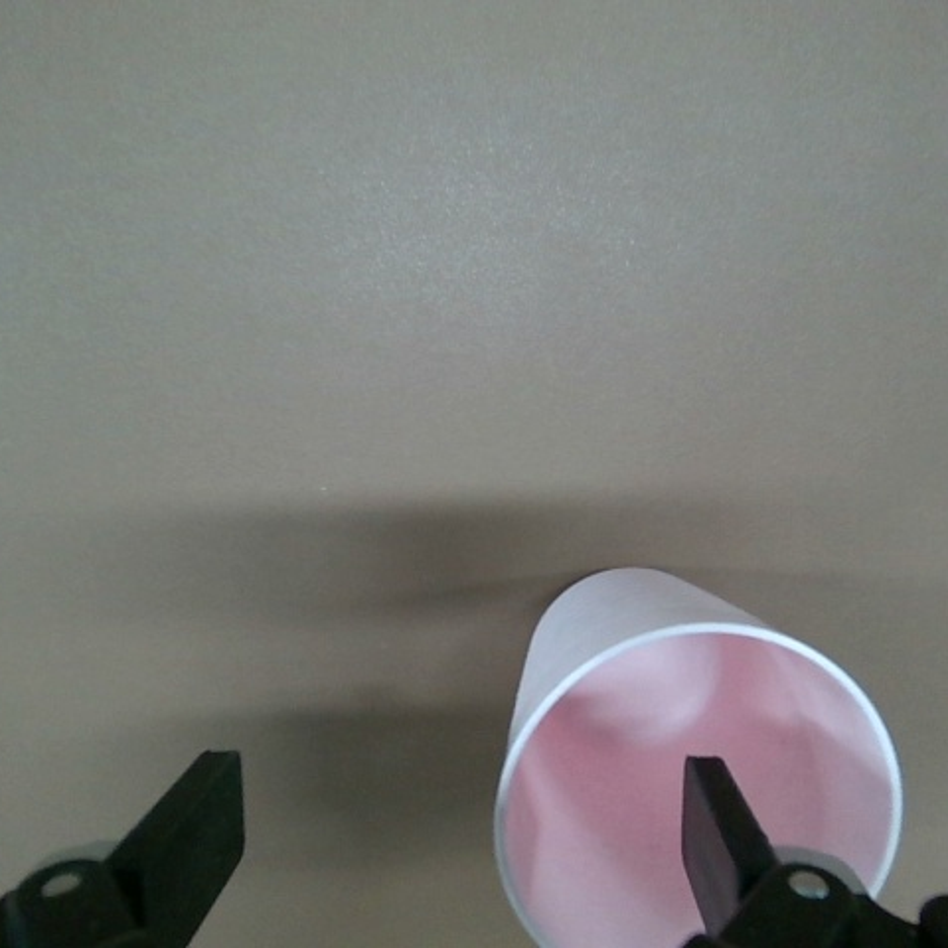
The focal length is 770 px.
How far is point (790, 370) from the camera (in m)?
0.209
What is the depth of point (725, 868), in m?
0.117
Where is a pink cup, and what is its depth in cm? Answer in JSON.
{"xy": [650, 672], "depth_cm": 21.6}
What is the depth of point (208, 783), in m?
0.136
